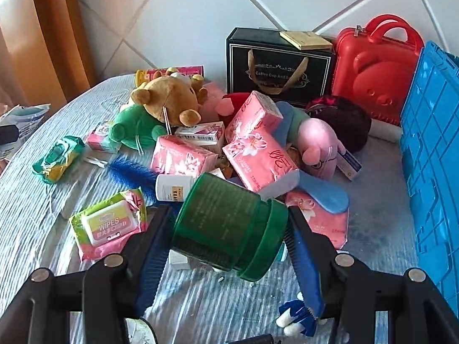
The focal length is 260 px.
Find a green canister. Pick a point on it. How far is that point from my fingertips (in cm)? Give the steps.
Where the fingertips would meet: at (228, 216), depth ~ 12.9 cm
Green canister: at (225, 227), depth ~ 10.6 cm
Forward = object depth - fingertip depth = 10.6 - 12.9 = -2.3 cm
Right of the fingertips ~ -0.1 cm
Down from the fingertips ~ -0.2 cm
Straight-line distance = sqrt(forward**2 + right**2 + down**2) = sqrt((-2.3)**2 + (-0.1)**2 + (-0.2)**2) = 2.3 cm
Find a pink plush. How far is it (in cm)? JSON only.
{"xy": [318, 146], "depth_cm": 45.4}
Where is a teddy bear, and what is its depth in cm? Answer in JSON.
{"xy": [174, 91], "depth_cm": 50.5}
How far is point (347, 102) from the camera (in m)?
0.608
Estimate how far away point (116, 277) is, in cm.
6.7
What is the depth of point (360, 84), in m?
0.568
